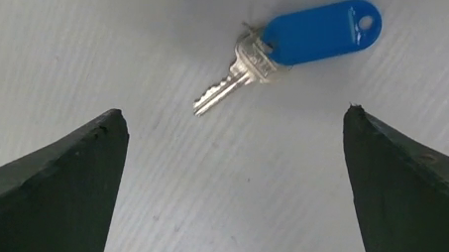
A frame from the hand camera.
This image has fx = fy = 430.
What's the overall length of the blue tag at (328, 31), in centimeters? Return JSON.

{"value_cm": 4.6}

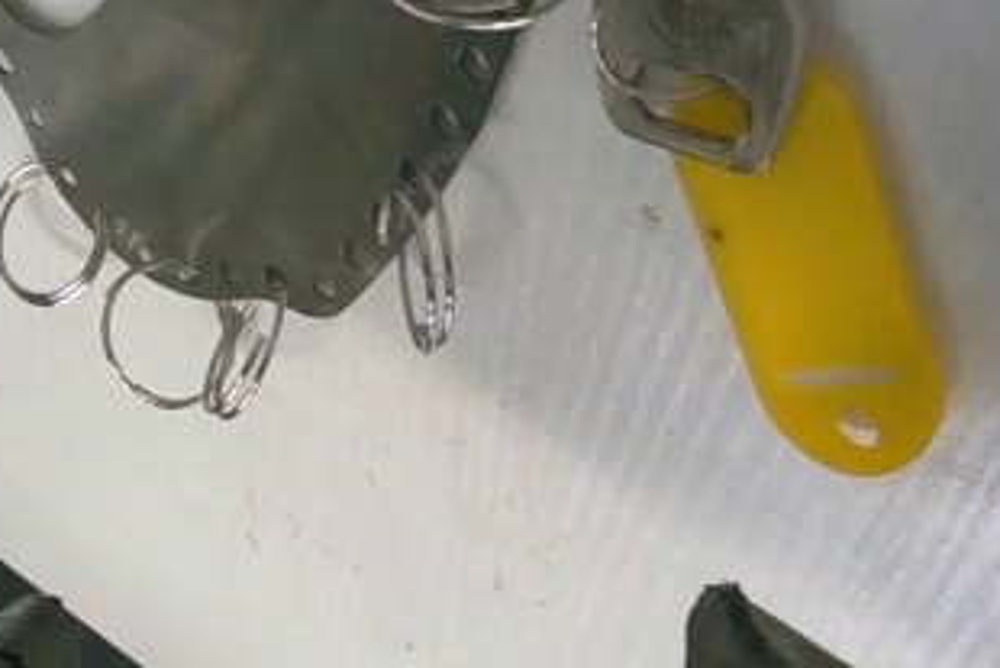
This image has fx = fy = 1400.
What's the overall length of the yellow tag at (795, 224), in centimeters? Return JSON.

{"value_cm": 3.6}

